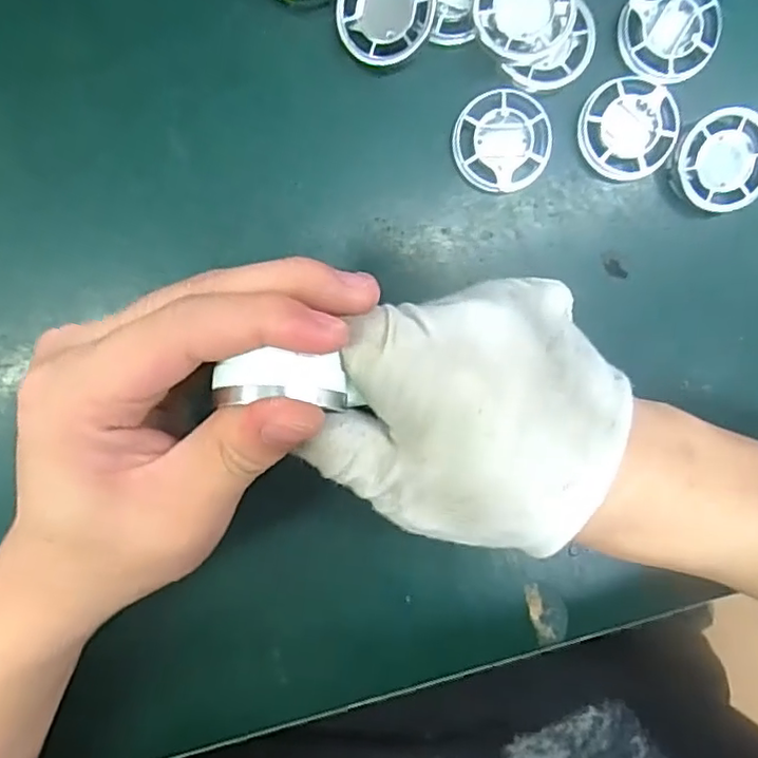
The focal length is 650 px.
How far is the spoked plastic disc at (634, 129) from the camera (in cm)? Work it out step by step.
Edge pixels: (628, 76), (628, 182)
Actual size ≈ 4.3 cm
Size in pixels = 182 − 76 = 106 px
Distance = focal length × actual size / size in pixels = 650 × 4.3 / 106 = 26.4 cm
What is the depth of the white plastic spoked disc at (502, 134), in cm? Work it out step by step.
Edge pixels: (502, 87), (501, 194)
Actual size ≈ 4.4 cm
Size in pixels = √((502 − 501)² + (194 − 87)²) = 107 px
Distance = focal length × actual size / size in pixels = 650 × 4.4 / 107 = 26.7 cm
